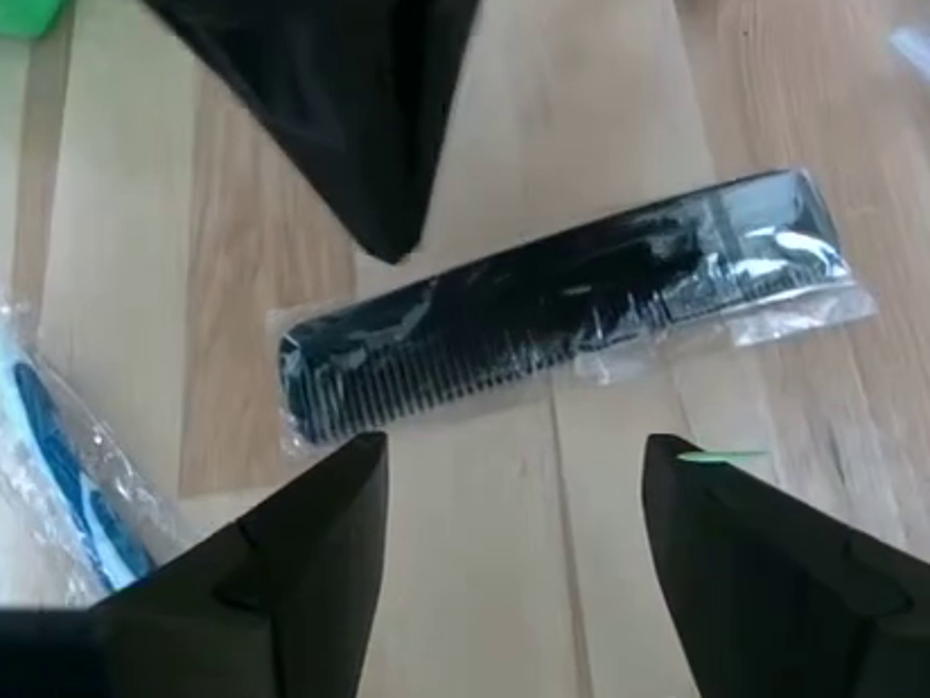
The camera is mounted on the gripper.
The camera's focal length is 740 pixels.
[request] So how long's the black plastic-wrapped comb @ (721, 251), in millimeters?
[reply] about 129 mm
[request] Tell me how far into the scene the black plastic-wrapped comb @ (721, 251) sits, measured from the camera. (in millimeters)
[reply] about 162 mm
